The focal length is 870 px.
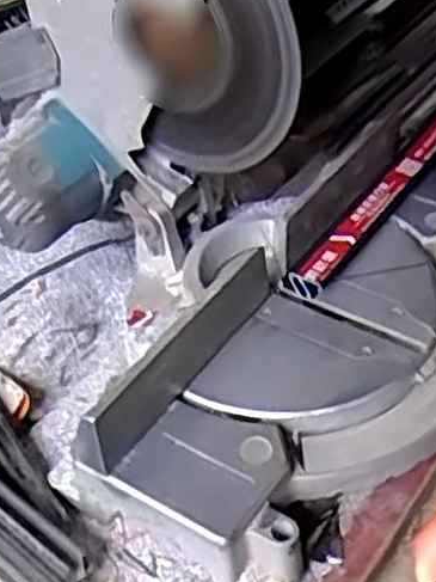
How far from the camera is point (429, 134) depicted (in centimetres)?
90.2

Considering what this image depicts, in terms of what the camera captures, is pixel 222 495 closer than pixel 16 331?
Yes

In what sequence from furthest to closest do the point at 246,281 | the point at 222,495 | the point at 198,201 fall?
the point at 198,201 → the point at 246,281 → the point at 222,495

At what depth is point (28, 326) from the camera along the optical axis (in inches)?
33.74

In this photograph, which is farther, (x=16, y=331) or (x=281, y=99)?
(x=16, y=331)

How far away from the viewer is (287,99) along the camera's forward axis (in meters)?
0.65

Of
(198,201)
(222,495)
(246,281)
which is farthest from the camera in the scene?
(198,201)

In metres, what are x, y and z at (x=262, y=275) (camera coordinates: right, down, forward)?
(0.039, -0.013, 0.754)

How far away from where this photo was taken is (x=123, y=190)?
0.77 metres

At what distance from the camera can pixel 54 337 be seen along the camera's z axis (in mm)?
860

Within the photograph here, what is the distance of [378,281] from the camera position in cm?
78.4

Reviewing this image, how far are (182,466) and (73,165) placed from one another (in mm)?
277

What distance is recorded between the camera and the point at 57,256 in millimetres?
945

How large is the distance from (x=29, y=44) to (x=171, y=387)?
32.3 centimetres

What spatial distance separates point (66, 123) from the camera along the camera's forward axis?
0.78m

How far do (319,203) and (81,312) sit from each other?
0.27 metres

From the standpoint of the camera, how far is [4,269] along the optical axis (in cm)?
96.4

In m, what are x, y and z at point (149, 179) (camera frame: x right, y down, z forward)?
(-0.061, -0.100, 0.789)

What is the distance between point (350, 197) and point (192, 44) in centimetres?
27.0

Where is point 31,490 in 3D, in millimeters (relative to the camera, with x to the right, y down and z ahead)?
(-153, 165, 722)

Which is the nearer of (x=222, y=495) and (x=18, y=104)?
(x=222, y=495)

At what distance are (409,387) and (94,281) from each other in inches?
14.16

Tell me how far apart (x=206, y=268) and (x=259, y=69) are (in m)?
0.21
